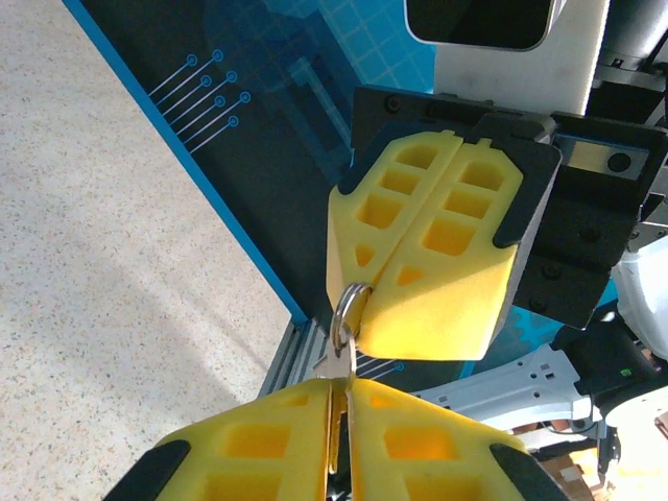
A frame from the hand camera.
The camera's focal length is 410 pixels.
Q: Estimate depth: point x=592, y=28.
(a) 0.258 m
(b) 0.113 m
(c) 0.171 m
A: (b) 0.113 m
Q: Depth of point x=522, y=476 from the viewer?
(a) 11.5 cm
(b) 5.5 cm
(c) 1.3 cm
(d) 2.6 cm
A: (b) 5.5 cm
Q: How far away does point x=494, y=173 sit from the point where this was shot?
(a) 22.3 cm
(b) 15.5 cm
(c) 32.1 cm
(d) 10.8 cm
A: (d) 10.8 cm
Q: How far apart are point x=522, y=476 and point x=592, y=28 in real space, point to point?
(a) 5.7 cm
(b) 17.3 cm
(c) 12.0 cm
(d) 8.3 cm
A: (c) 12.0 cm
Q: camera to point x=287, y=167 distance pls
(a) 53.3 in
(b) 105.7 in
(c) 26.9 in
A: (c) 26.9 in
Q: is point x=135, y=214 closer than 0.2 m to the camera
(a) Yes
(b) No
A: (b) No
